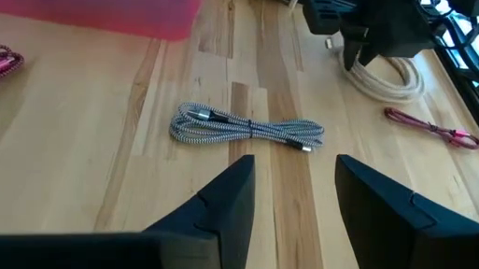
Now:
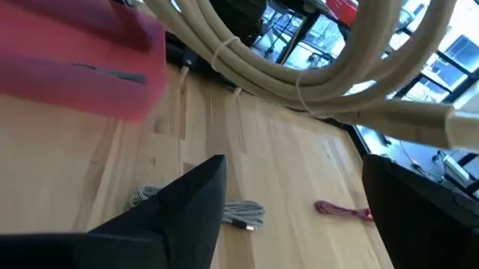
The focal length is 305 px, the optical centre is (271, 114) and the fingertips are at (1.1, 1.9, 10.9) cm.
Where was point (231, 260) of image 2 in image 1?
[285, 183]
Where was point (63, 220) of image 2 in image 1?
[108, 142]
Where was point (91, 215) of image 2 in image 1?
[135, 137]
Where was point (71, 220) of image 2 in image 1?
[116, 144]
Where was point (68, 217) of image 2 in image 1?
[113, 140]
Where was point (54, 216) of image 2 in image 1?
[100, 138]
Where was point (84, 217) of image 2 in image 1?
[128, 139]
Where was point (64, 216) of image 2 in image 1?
[109, 139]
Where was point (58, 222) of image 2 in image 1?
[103, 144]
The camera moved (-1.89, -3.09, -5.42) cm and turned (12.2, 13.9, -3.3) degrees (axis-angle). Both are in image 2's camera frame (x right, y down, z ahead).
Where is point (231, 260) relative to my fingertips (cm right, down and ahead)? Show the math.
Match in image 1: (285, 183)
Lens distortion: small
With the camera's turn undone = (285, 183) rotated by (-12.2, -13.9, 3.3) degrees = (202, 257)
Disparity in x = 202 − 231 = -29 px
Pixels from centre = 202 − 271 = -69 px
Depth = (focal length × move right − pixels from centre × move ahead) ÷ disparity = (305 × (-1.89) − (-69) × (-5.42)) ÷ (-29) = (-576.45 − 373.98) ÷ (-29) = -950.43 ÷ (-29) = 32.8 cm
Right of the camera ≈ -4.4 cm
Down from the camera ≈ 15.9 cm
From the fingertips = (right, down, depth) − fingertips = (-4.4, 15.9, 32.8) − (1.1, 1.9, 10.9) = (-5.5, 14.0, 21.9) cm
Between the fingers? no
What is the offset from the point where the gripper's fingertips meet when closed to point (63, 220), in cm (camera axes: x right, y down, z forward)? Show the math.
Match in image 1: (108, 142)
Lens distortion: small
With the camera's turn undone = (108, 142) rotated by (-12.2, -13.9, 3.3) degrees = (-19, 208)
Disparity in x = -19 − 63 = -82 px
Pixels from centre = -19 − 271 = -290 px
Depth = (focal length × move right − pixels from centre × move ahead) ÷ disparity = (305 × (-1.89) − (-290) × (-5.42)) ÷ (-82) = (-576.45 − 1571.8) ÷ (-82) = -2148.25 ÷ (-82) = 26.2 cm
Right of the camera ≈ -18.2 cm
Down from the camera ≈ 9.3 cm
From the fingertips = (right, down, depth) − fingertips = (-18.2, 9.3, 26.2) − (1.1, 1.9, 10.9) = (-19.3, 7.4, 15.3) cm
Between the fingers? no
